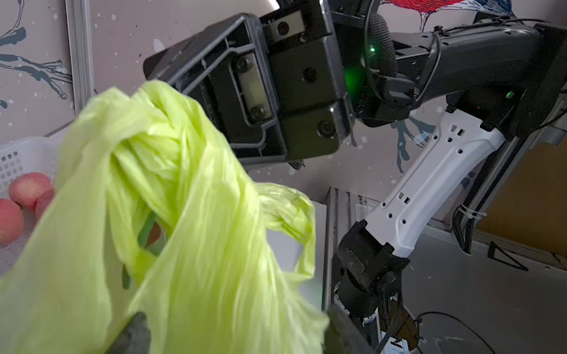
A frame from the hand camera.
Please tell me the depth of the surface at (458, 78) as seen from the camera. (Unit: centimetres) 30.7cm, roughly.
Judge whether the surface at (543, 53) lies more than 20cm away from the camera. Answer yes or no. yes
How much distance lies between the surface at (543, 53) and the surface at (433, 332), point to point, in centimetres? The distance is about 41.6cm.
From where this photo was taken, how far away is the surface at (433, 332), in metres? Estimated at 0.579m.
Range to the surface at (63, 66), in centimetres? Roughly 74.9cm from the viewpoint.
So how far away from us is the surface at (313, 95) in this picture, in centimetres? The depth is 14.3cm.
